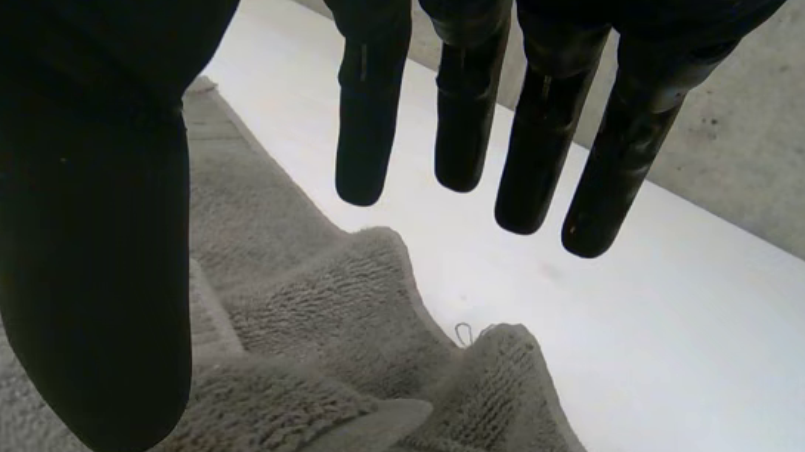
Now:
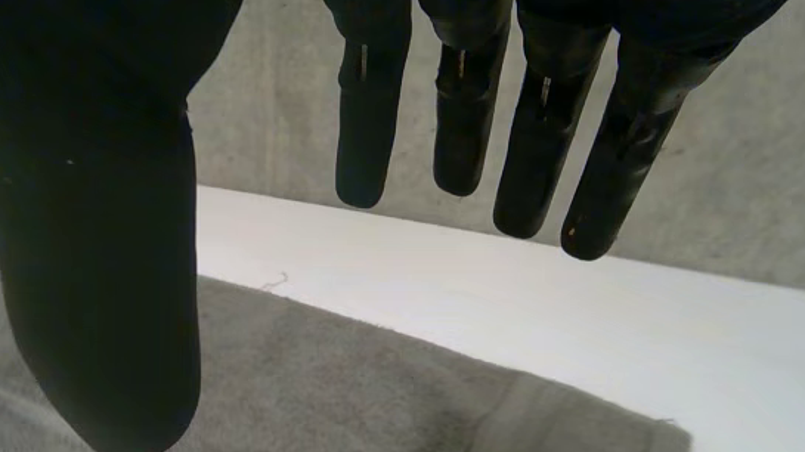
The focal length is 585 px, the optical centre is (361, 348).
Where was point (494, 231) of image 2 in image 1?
[724, 215]
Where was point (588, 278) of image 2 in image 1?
out of view
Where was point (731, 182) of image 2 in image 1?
out of view
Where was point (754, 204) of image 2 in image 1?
out of view
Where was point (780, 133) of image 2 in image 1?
out of view
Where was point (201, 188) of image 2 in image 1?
hidden
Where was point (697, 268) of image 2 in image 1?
out of view
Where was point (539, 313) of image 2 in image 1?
[765, 306]
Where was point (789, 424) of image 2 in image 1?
out of view
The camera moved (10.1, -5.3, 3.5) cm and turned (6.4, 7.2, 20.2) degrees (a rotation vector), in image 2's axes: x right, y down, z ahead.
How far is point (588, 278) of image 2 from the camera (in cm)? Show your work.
Match in image 1: out of view, so can't triangulate
Depth ≈ 55.7 cm
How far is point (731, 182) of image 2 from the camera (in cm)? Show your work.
Match in image 1: out of view, so can't triangulate
Depth ≈ 54.5 cm
